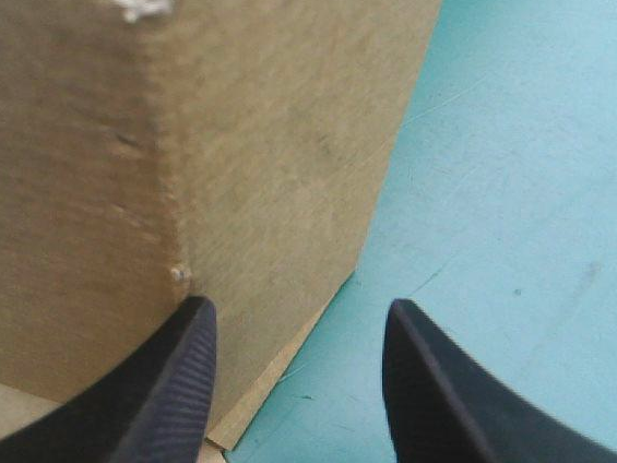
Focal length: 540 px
[request] please estimate depth for point 25,51
[reply] Estimated at 77 millimetres.
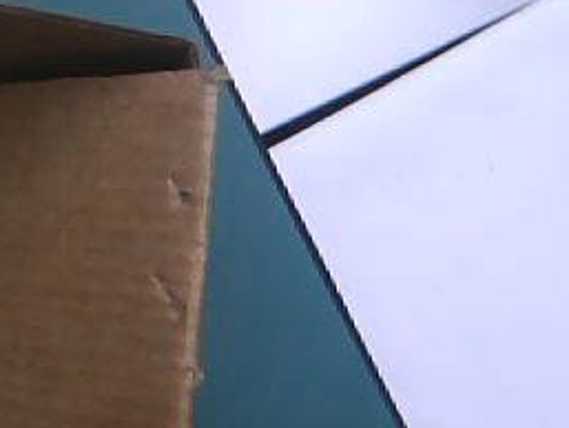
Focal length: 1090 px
[request] please estimate depth for point 519,302
[reply] Estimated at 417 millimetres.
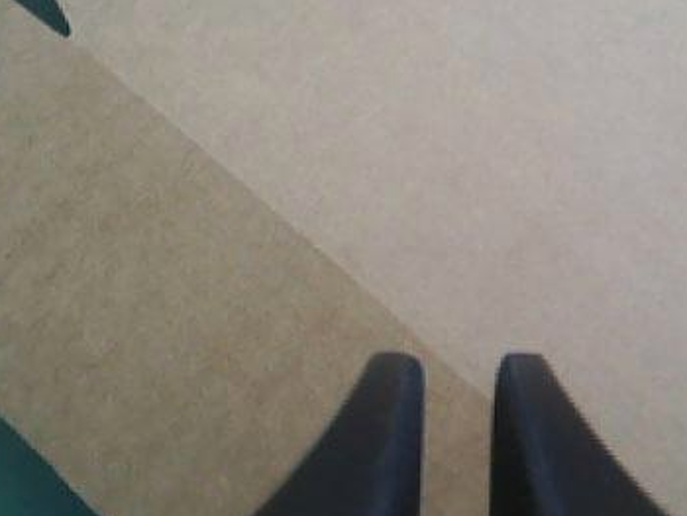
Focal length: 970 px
[request] please estimate depth for point 368,430
[reply] Estimated at 99 millimetres.
